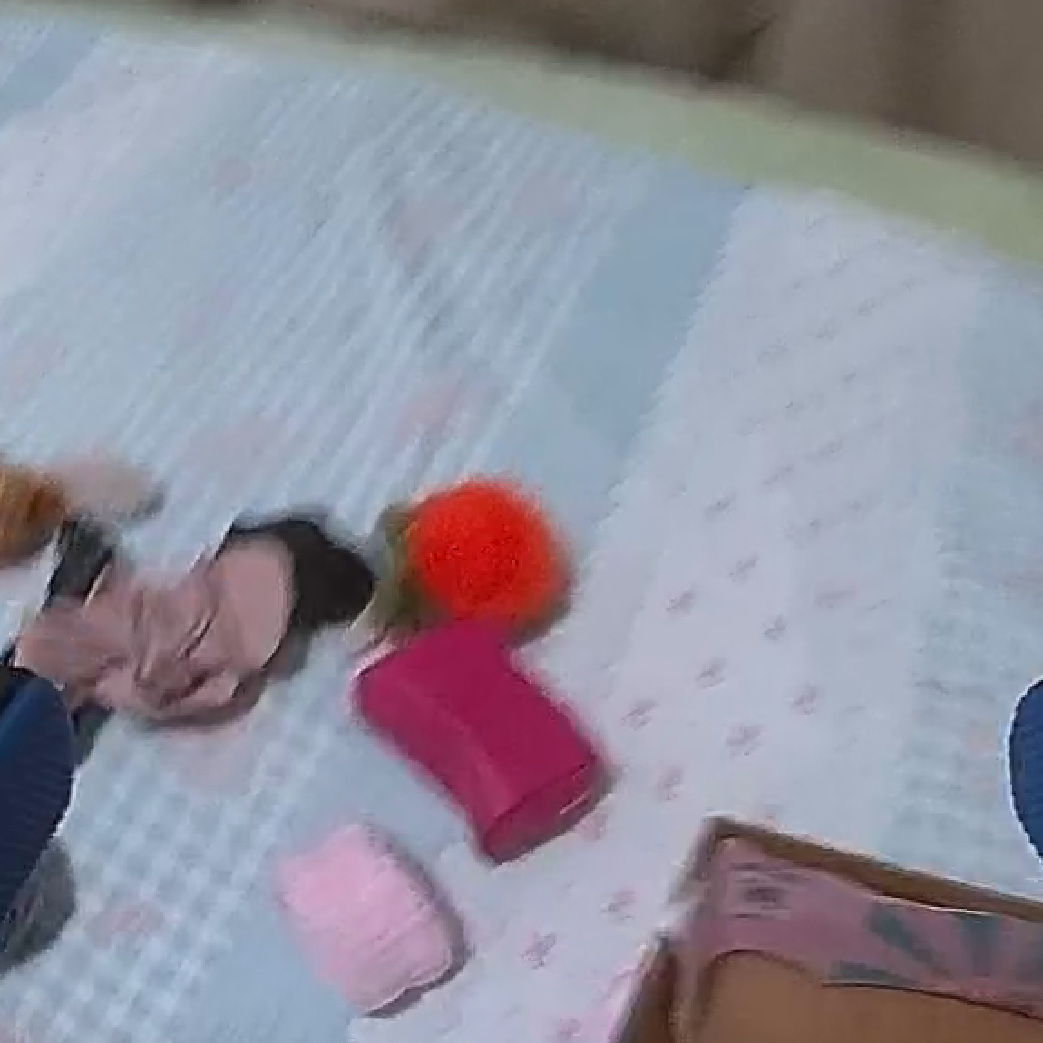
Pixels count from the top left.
Picture a shutter sliding up over the image from the bottom. Which gets covered first: the magenta block @ (479, 739) or the light pink roll?

the light pink roll

To push the light pink roll off the farther of the photo's left and right edges, which side of it do I poke, right or left?

left

